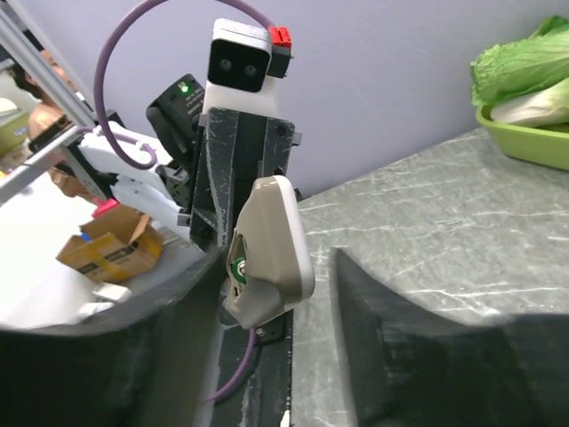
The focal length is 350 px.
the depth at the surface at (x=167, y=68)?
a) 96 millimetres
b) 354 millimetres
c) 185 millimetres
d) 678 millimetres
d
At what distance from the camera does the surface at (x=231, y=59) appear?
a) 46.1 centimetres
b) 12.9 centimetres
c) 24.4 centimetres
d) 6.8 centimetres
c
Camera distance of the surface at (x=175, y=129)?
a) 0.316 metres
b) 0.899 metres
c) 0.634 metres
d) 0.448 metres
a
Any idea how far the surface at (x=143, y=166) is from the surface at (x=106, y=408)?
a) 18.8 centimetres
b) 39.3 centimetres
b
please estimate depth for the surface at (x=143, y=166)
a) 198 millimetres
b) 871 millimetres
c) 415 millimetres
c
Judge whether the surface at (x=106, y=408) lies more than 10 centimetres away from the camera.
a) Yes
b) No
b
